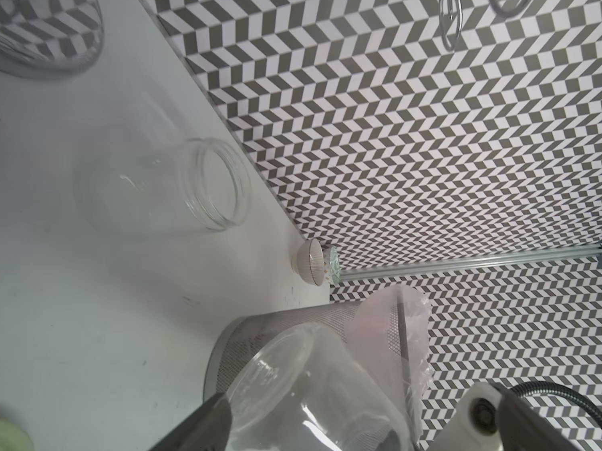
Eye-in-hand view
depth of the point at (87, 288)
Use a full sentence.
From the look of it, the point at (87, 288) is 27.7 cm from the camera.
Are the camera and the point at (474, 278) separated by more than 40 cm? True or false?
true
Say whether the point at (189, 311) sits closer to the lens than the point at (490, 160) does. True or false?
true
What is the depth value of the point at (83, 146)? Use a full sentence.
The camera depth at the point at (83, 146) is 29.5 cm.
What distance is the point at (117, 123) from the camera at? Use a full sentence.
The point at (117, 123) is at a depth of 33.0 cm.
